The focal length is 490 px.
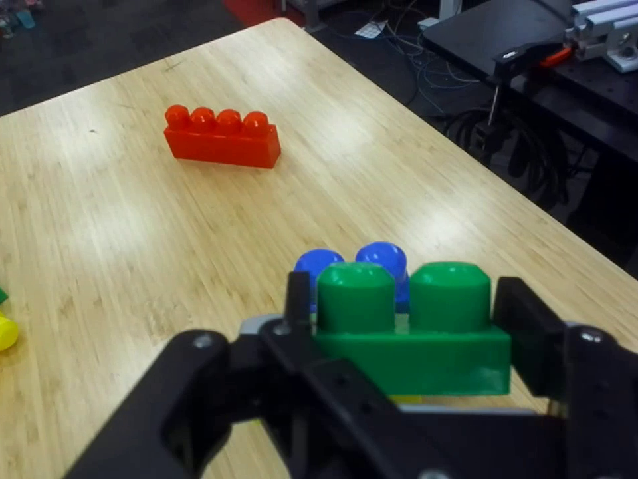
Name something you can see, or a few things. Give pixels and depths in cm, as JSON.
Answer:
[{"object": "small bright green plastic brick", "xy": [415, 315], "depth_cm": 15.8}, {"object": "red plastic four-stud brick", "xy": [221, 134], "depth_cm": 54.4}]

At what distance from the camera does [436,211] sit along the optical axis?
1.587ft

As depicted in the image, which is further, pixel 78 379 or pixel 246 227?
pixel 246 227

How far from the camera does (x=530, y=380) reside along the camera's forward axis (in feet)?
0.453

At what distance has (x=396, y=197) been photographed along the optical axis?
50.4 centimetres

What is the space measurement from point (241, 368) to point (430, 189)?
16.60 inches

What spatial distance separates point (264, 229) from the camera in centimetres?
49.5

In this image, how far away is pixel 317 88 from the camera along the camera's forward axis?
25.87 inches

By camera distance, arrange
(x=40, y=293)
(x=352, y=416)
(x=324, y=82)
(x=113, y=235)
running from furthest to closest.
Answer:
1. (x=324, y=82)
2. (x=113, y=235)
3. (x=40, y=293)
4. (x=352, y=416)

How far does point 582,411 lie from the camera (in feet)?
0.287

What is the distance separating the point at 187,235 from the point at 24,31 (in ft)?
10.940

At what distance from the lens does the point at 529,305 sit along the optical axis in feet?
0.461

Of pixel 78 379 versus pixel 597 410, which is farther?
pixel 78 379

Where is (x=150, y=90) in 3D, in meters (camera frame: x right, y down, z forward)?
(-0.243, -0.215, 0.704)

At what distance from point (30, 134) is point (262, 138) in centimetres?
35.8

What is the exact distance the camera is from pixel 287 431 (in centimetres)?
11.0

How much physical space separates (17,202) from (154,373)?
57.0cm

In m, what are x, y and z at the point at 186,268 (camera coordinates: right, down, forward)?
(-0.129, 0.028, 0.473)
